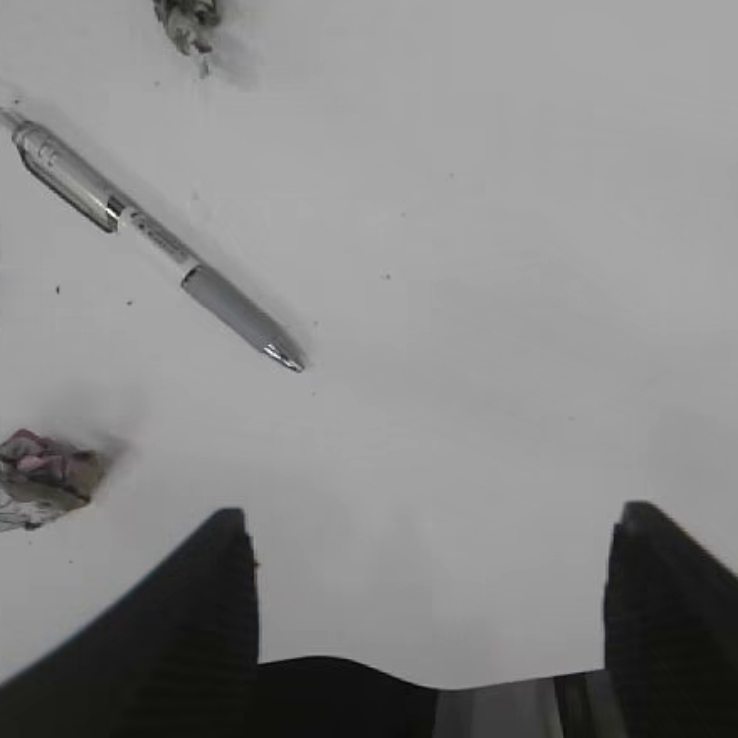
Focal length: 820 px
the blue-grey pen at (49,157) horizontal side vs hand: left
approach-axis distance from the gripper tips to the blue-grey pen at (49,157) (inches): 8.6
